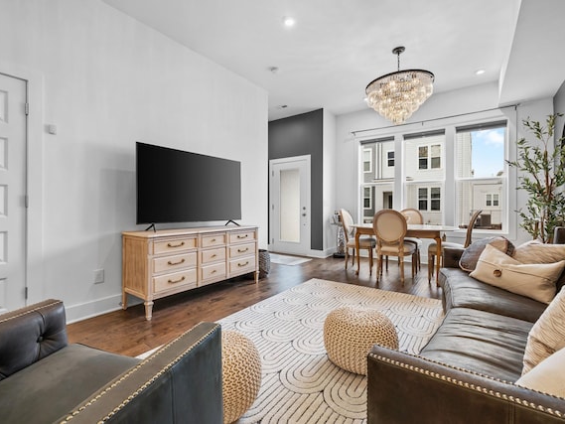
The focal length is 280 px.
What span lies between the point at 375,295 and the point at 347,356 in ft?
5.54

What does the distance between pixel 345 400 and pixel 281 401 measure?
333 mm

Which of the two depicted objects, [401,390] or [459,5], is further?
[459,5]

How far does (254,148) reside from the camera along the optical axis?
4.52 metres

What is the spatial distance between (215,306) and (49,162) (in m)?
2.00

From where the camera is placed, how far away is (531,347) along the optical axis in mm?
1009

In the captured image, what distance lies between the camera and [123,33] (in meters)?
2.87

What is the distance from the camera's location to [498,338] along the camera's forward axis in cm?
129

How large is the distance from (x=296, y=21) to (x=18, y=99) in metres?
2.69

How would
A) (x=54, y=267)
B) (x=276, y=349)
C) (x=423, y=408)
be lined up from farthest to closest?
1. (x=54, y=267)
2. (x=276, y=349)
3. (x=423, y=408)

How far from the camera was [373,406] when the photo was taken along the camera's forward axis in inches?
29.8

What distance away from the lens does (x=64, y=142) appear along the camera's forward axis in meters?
2.46

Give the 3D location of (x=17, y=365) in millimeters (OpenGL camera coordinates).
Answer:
(-981, -569, -1016)

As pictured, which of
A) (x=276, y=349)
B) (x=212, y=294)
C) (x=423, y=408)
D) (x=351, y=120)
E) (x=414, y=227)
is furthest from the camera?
(x=351, y=120)

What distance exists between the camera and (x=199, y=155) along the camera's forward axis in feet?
11.0

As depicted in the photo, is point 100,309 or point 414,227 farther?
point 414,227

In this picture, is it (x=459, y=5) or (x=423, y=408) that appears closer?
(x=423, y=408)

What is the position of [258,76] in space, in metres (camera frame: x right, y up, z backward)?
(-0.37, 2.09, -4.31)

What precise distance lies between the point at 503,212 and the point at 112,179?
219 inches

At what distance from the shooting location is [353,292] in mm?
3322

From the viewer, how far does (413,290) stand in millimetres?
3430

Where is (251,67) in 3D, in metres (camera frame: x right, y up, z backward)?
(-0.45, 2.09, -4.01)

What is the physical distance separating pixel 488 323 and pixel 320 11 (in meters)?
3.08
